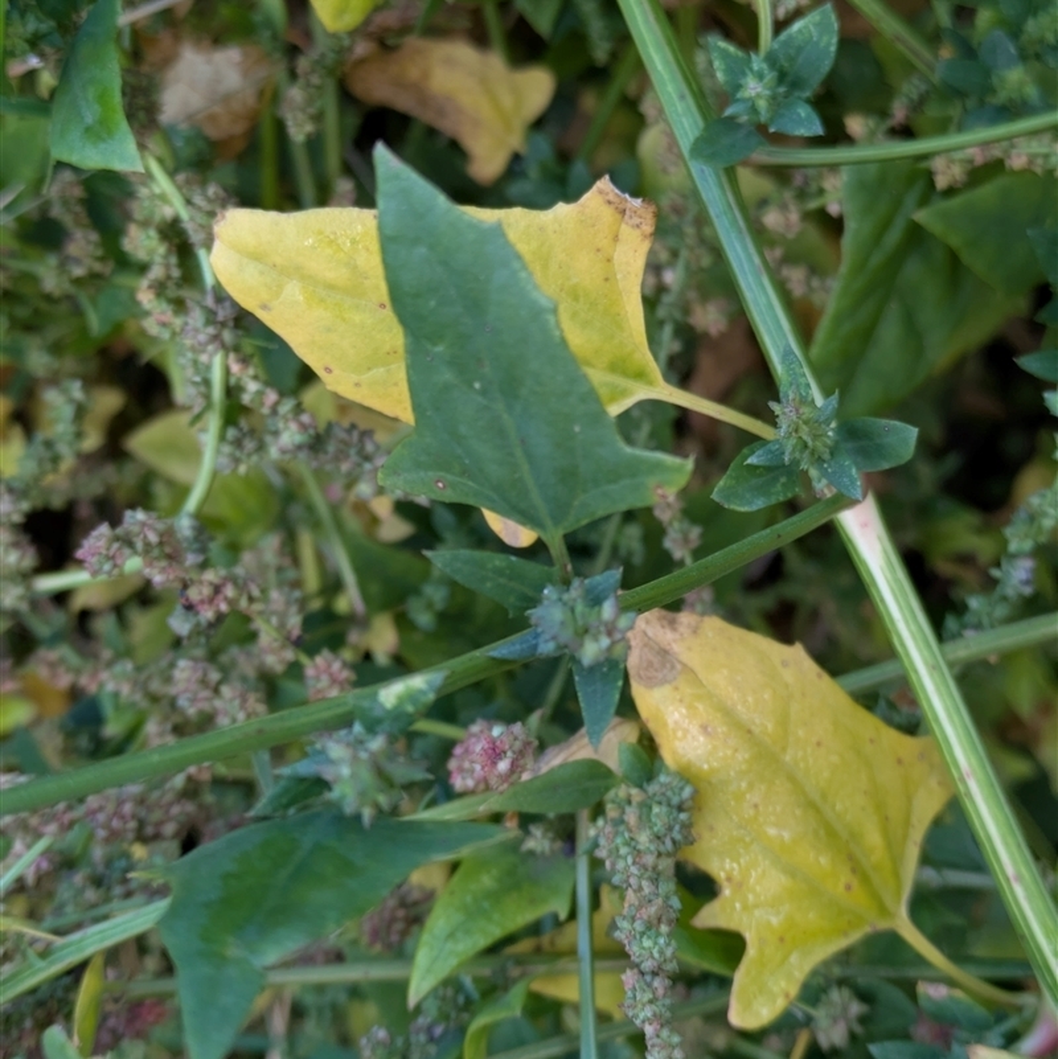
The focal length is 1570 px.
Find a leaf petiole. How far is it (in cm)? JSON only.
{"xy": [956, 969], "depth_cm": 22.4}
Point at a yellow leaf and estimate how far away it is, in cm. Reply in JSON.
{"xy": [365, 329], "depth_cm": 20.5}
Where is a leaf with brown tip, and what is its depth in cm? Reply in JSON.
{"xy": [783, 797], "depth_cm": 21.7}
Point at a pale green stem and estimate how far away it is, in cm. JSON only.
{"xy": [217, 360], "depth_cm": 21.8}
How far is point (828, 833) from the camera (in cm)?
21.9
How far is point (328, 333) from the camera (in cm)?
20.5
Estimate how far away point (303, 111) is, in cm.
23.8
